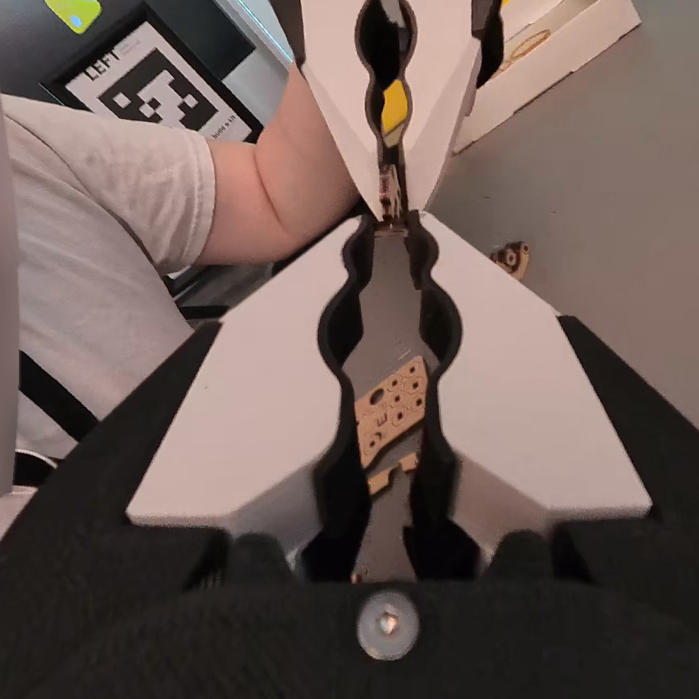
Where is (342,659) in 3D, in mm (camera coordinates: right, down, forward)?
(0, 27, 54)

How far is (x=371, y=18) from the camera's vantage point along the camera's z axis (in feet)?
0.546

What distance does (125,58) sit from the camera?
0.887 meters

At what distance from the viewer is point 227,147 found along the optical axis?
422 millimetres

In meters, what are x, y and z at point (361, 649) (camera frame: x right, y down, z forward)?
(0.002, 0.027, 0.055)

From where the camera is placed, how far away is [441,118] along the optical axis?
155 mm

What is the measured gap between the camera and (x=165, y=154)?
0.386m

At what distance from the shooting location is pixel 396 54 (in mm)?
195

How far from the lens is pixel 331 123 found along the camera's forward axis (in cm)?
16.8

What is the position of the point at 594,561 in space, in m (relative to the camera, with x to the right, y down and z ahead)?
(0.028, 0.023, 0.062)

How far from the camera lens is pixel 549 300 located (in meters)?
0.238

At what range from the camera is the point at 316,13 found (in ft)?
0.546
